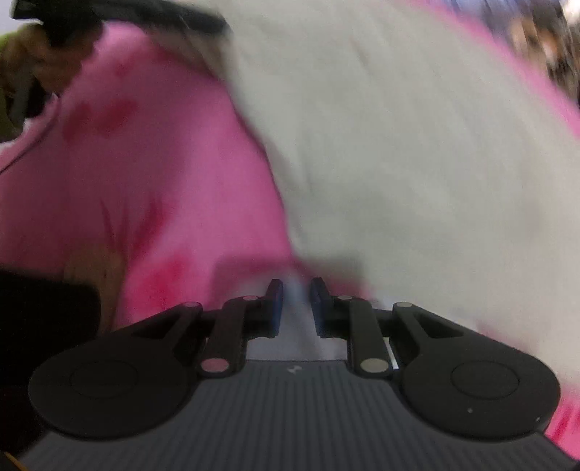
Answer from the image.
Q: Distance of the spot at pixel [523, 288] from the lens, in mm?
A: 128mm.
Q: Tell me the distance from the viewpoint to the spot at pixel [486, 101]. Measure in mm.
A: 170mm.
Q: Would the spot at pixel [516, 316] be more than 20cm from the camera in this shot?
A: Nope.
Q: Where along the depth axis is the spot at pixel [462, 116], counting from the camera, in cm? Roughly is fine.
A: 17cm.
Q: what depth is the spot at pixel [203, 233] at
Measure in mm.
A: 159mm.
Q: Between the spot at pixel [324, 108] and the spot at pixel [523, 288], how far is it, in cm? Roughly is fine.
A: 19cm.
